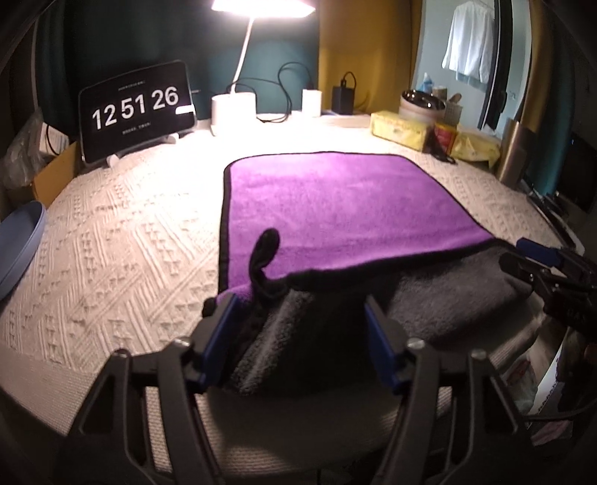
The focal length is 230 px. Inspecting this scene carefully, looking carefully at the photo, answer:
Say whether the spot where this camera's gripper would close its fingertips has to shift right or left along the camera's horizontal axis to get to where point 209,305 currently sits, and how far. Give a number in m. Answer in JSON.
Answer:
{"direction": "left", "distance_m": 0.050}

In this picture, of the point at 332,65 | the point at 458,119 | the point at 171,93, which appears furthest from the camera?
the point at 458,119

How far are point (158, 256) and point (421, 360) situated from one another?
19.5 centimetres

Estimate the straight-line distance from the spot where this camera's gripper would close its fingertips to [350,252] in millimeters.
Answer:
73

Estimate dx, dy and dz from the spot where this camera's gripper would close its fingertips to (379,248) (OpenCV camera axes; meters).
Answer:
(0.070, -0.028, 0.056)

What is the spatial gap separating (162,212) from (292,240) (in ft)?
0.47

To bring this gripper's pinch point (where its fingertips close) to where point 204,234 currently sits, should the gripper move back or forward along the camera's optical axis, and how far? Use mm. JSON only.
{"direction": "forward", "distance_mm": 62}

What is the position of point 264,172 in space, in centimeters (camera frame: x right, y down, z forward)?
(-4.0, -8.4, 27.2)

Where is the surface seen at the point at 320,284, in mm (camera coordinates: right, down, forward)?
(10, 18, 96)

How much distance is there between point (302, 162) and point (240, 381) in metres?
0.28

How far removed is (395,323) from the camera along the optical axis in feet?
0.29

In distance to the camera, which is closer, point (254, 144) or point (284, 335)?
point (284, 335)

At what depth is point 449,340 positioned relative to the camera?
0.11 metres

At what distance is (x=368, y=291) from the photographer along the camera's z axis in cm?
11.6

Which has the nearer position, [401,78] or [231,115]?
[231,115]

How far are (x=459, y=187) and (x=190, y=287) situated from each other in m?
0.39

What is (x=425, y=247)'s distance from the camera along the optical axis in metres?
0.19

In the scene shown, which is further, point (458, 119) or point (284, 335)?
point (458, 119)

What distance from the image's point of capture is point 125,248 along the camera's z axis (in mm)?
171

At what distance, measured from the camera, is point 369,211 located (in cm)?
22.4

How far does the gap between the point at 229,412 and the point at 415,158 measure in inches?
17.49

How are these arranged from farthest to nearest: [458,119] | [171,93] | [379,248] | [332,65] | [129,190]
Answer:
[458,119], [332,65], [171,93], [129,190], [379,248]

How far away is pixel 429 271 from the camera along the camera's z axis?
14.6cm

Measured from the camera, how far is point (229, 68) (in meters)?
0.38

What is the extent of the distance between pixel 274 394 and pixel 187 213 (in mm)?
185

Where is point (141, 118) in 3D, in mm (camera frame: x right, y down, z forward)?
(-305, -239, 322)

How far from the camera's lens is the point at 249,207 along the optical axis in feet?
0.71
